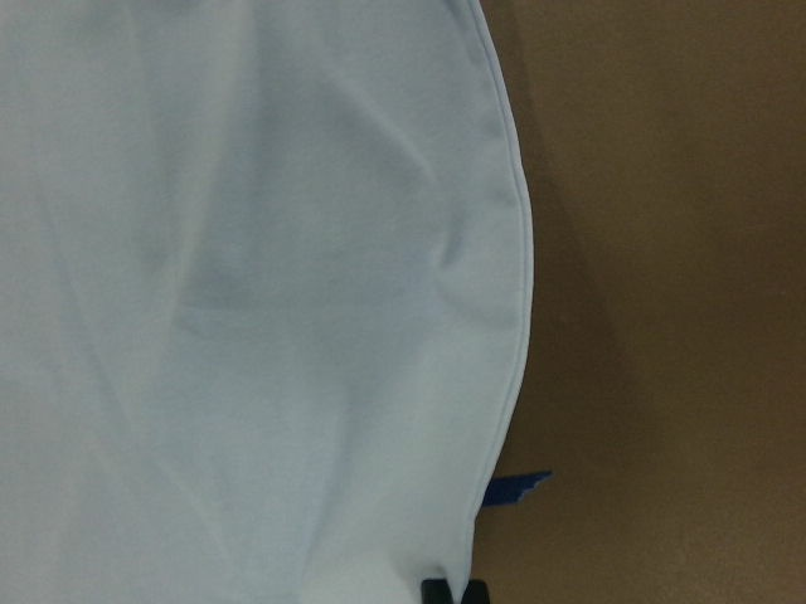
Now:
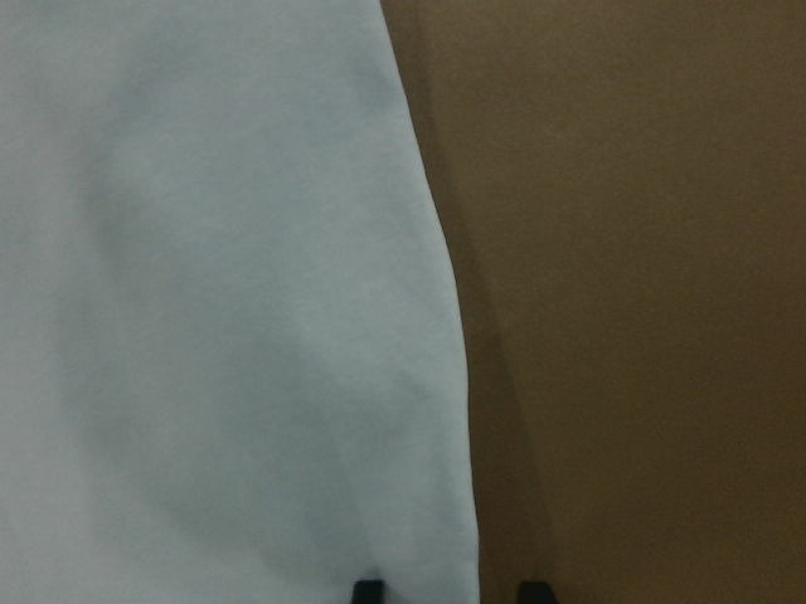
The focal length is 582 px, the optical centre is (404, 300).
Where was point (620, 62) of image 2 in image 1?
out of view
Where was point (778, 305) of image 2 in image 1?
out of view
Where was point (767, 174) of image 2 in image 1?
out of view
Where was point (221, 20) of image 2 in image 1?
out of view
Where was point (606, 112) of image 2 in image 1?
out of view
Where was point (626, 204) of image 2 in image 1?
out of view
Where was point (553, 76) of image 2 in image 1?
out of view
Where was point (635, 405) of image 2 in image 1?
out of view
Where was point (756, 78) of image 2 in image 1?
out of view
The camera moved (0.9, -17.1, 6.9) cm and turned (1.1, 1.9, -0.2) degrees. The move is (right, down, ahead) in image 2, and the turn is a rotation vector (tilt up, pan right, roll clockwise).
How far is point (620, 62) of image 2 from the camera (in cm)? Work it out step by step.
Match in image 1: out of view, so can't triangulate
Depth: about 15.1 cm
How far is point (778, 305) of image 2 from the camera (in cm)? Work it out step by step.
Match in image 1: out of view, so can't triangulate
Depth: about 14.6 cm
